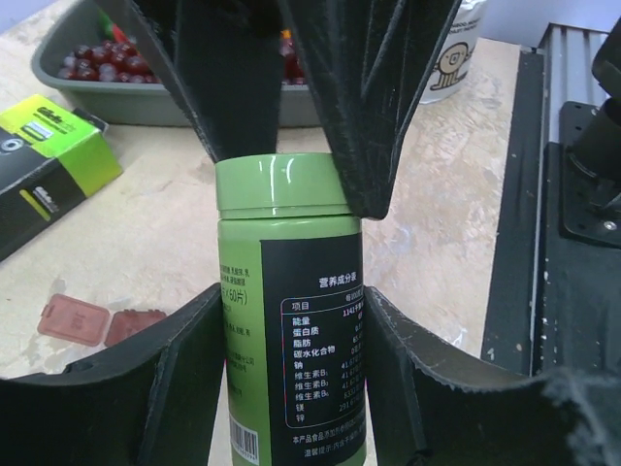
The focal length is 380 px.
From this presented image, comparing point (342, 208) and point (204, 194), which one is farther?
point (204, 194)

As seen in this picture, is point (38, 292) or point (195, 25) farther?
point (38, 292)

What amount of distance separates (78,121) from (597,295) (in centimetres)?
47.1

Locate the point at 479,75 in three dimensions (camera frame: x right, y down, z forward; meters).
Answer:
(0.210, -0.207, 0.483)

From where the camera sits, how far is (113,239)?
33.4 centimetres

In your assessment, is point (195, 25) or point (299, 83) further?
point (299, 83)

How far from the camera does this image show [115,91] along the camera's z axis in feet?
1.190

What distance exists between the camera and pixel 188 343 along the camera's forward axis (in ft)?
0.319

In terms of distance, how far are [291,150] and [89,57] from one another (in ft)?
0.808

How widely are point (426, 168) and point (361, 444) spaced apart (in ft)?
1.021

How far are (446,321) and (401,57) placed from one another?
226mm

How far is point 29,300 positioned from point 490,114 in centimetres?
49.4

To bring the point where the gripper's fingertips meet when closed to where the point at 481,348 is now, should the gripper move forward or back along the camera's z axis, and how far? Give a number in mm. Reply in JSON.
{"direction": "forward", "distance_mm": 134}

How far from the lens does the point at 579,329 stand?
28.3 cm

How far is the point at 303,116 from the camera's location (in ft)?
1.305

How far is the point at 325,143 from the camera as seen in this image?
40.7cm

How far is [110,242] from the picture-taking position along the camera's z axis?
33.2 cm

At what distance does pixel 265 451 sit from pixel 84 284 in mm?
262

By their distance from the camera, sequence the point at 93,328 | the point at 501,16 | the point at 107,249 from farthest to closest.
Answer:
the point at 501,16
the point at 107,249
the point at 93,328

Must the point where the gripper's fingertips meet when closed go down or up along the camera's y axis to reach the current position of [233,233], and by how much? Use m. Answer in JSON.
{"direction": "up", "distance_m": 0.025}

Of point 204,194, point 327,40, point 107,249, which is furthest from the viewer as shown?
point 204,194

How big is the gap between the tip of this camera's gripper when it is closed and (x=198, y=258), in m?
0.198

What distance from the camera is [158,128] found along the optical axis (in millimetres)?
419

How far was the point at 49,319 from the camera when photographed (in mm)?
240

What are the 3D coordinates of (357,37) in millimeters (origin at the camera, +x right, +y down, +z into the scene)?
(10, -51, 96)

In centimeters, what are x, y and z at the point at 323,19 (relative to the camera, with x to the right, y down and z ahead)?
(0.2, -5.0, 8.7)

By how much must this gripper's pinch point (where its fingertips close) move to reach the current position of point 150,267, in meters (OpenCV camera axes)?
(-0.132, 0.002, 0.170)
